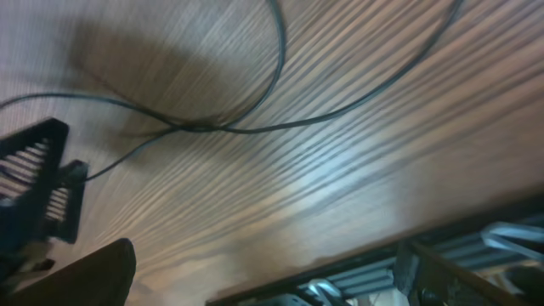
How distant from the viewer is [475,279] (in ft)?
0.21

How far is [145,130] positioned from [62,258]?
0.45 m

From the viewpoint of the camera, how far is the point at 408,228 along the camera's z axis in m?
0.28

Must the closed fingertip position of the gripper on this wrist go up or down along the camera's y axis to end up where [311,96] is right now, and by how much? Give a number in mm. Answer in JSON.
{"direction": "up", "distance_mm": 77}

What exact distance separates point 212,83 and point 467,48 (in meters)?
0.17

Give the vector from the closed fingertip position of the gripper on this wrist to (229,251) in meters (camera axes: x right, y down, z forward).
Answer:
(-0.055, 0.101, 0.282)

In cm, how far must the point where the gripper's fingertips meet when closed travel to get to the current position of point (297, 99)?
14.0

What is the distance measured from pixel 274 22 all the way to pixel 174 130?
5.33 inches

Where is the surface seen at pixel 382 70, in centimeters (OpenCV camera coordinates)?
(7.6, -5.5, 18.4)

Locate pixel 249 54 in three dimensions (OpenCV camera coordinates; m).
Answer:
(-0.014, -0.069, 0.196)

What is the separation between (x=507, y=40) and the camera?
15.9 centimetres

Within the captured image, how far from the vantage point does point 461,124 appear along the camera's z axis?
0.644 feet

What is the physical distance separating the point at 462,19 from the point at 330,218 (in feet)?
0.67

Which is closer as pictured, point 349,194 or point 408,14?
point 408,14

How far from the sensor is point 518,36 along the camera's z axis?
156 mm

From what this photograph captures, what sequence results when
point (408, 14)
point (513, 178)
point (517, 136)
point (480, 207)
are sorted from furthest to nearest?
point (480, 207) > point (513, 178) > point (517, 136) > point (408, 14)

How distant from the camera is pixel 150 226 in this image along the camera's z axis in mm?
377

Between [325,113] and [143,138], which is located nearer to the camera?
[325,113]

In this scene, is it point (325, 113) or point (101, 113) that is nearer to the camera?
point (325, 113)

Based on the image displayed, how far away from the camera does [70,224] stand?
0.25 m

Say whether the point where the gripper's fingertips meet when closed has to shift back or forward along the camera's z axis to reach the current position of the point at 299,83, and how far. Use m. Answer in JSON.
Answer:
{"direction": "forward", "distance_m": 0.107}

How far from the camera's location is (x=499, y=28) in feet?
0.51

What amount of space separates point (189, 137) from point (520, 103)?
0.25m

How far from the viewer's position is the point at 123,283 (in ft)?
0.29

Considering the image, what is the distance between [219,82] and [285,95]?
0.05 metres

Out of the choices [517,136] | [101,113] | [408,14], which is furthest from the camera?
[101,113]

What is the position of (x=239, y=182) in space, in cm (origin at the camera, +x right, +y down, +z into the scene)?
(-3.1, 3.1, 28.3)
